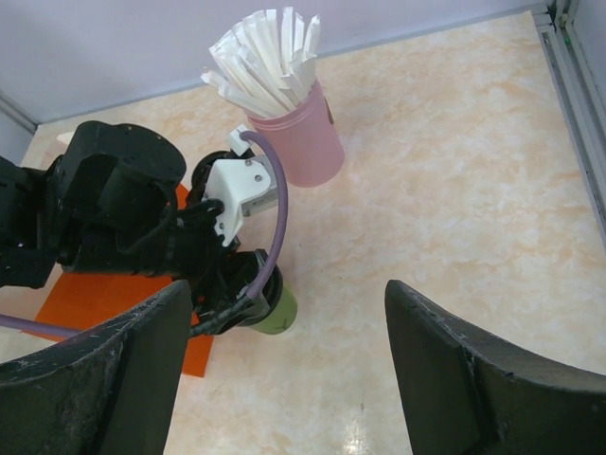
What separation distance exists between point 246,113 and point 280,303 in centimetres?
25.1

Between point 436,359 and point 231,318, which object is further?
point 231,318

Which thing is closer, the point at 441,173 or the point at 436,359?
the point at 436,359

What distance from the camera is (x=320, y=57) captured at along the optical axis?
79.8 centimetres

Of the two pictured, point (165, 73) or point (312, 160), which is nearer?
point (312, 160)

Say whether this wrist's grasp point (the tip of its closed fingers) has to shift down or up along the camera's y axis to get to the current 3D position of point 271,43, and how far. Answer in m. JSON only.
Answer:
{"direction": "up", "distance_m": 0.260}

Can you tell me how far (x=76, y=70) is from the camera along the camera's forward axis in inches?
35.53

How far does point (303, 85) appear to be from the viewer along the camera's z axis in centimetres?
51.3

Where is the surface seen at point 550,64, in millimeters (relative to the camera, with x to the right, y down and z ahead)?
(378, -248, 624)

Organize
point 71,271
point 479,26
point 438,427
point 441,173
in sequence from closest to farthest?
point 438,427 < point 71,271 < point 441,173 < point 479,26

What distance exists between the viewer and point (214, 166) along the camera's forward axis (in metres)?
0.343

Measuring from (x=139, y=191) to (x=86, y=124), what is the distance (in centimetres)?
5.4

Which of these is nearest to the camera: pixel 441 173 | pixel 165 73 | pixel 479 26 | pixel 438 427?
pixel 438 427

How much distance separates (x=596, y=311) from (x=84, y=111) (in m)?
1.089

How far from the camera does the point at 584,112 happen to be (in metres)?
0.581

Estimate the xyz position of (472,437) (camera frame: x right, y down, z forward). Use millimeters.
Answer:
(32, 40, 78)

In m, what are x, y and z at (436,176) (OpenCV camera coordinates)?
(0.191, -0.073, 0.591)

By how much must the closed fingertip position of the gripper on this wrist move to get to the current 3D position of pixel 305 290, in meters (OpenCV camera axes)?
(0.009, 0.066, 0.422)

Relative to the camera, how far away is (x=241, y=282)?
365 mm

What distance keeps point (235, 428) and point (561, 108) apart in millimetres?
623

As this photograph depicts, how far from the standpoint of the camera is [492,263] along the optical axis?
0.508 metres

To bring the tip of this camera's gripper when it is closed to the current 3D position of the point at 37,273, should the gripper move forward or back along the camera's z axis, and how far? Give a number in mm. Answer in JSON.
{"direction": "forward", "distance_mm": 127}

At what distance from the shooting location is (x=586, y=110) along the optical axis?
0.582 metres

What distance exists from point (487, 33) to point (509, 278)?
1.445 ft

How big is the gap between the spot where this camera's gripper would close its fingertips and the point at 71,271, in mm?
218

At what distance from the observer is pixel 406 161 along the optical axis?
2.033ft

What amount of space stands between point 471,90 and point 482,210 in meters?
0.219
